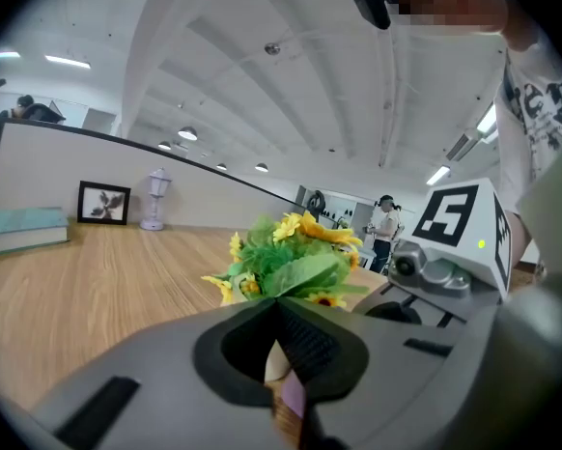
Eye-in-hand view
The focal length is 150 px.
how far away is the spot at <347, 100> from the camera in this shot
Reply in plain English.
In this image, the depth of the spot at <347, 100> is roughly 250.5 cm.

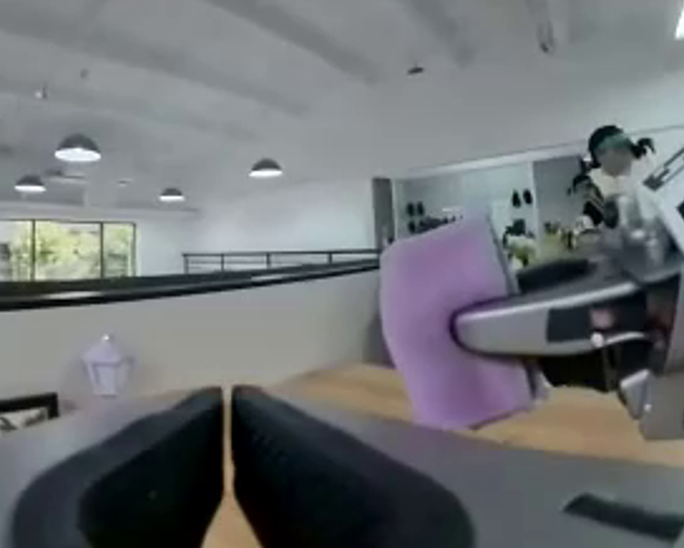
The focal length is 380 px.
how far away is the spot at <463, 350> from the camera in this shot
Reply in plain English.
In this image, the depth of the spot at <463, 350> is roughly 24.3 cm.

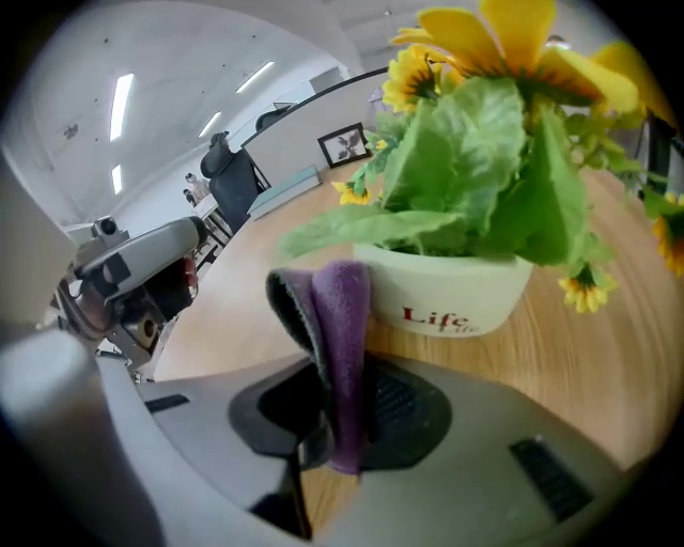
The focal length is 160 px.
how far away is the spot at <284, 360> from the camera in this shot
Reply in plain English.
In this image, the depth of the spot at <284, 360> is roughly 8.2 cm.

